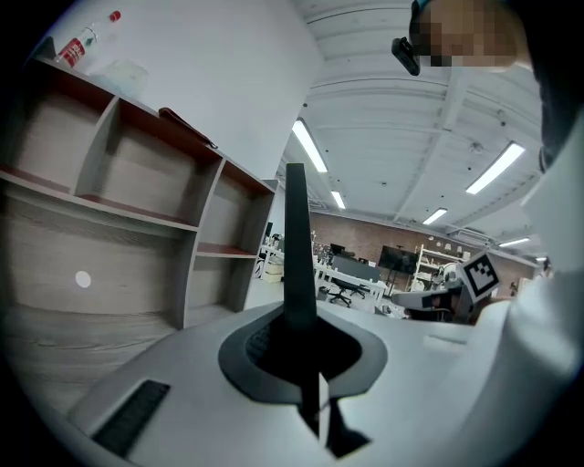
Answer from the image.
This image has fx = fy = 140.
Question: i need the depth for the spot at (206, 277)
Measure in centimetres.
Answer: 49.1 cm

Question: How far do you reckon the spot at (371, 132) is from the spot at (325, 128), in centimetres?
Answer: 75.5 cm

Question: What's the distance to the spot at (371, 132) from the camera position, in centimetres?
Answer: 169.3 cm

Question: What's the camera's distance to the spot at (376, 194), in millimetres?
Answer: 3506 mm

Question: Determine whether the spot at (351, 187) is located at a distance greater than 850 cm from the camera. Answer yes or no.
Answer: no

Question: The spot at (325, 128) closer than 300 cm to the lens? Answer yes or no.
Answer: yes

